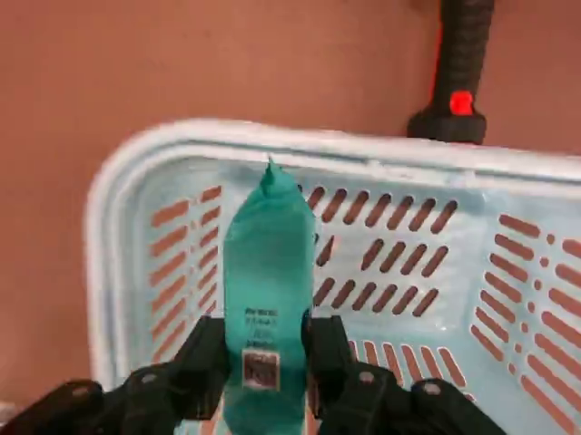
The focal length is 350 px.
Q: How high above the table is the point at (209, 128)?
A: It's 18.1 centimeters up.
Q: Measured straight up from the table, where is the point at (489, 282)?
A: Its height is 2.9 centimeters.
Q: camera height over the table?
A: The camera is at 34.3 centimeters.
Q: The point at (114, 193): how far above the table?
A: Its height is 18.1 centimeters.
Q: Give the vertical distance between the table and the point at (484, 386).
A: Its height is 7.2 centimeters.
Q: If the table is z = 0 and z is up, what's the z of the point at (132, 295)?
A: It's 16.8 centimeters up.
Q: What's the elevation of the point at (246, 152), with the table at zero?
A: It's 17.8 centimeters up.
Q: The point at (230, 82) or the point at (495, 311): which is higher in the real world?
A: The point at (495, 311) is higher.
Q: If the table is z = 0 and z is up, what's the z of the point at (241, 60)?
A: It's 0.0 centimeters up.
